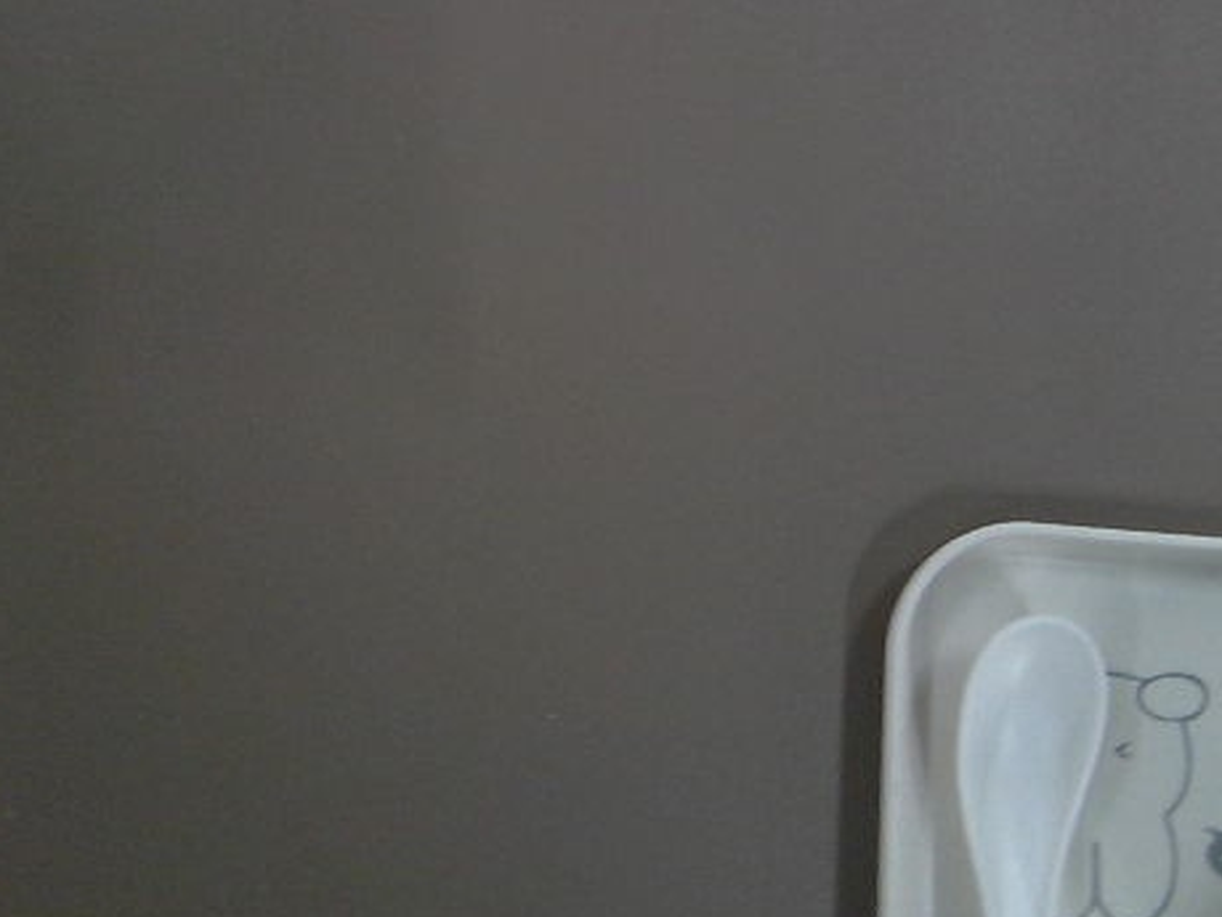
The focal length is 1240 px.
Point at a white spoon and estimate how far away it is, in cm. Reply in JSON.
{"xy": [1037, 700], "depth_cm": 29.7}
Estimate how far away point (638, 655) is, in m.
0.300
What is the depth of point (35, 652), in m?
0.280
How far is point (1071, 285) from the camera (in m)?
0.332
